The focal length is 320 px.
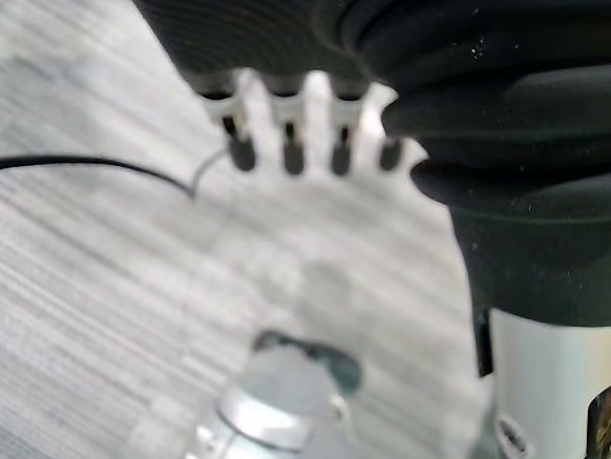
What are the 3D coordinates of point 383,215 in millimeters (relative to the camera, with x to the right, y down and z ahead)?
(144, -25, 584)

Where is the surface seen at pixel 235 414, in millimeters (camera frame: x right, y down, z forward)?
(-42, 111, 188)

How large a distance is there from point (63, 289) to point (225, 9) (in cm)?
53.5

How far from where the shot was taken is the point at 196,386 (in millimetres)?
462

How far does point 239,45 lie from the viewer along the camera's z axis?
84 millimetres

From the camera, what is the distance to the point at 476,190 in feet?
0.207

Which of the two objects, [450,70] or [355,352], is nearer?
[450,70]

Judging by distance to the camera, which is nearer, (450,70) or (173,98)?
(450,70)

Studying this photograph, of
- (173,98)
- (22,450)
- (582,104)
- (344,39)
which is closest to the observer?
(582,104)

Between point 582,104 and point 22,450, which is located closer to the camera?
point 582,104

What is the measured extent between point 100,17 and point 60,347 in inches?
22.18

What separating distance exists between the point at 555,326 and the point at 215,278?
1.584 ft

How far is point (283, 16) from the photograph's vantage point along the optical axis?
7.3 cm

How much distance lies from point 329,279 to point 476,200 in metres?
0.482

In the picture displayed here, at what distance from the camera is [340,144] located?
0.551 feet

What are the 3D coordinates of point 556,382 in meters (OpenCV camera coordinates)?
(0.056, 0.034, 0.070)

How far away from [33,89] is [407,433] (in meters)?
0.822

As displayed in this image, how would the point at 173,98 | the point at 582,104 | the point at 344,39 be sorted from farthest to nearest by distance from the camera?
the point at 173,98, the point at 344,39, the point at 582,104

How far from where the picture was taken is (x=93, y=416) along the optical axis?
430 millimetres

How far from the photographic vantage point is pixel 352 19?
0.209 ft

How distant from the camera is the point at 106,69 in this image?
0.553m

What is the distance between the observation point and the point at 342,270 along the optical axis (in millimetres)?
545

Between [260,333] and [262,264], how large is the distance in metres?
0.109
